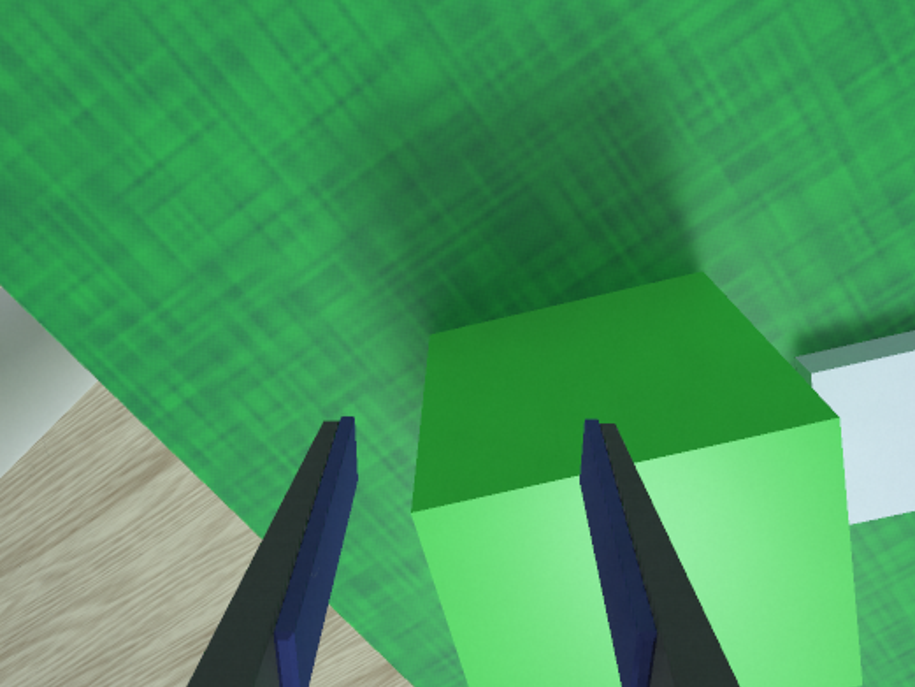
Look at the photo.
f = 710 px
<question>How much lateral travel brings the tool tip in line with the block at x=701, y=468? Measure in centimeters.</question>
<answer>right 3.9 centimeters</answer>
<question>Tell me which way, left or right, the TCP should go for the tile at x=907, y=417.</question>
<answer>right</answer>
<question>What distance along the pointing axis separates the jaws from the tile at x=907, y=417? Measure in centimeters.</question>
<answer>7.7 centimeters</answer>
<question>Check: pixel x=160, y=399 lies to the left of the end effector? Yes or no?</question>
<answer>yes</answer>
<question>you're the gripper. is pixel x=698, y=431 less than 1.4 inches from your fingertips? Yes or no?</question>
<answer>no</answer>
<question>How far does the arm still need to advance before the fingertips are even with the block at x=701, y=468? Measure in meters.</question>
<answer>0.016 meters</answer>
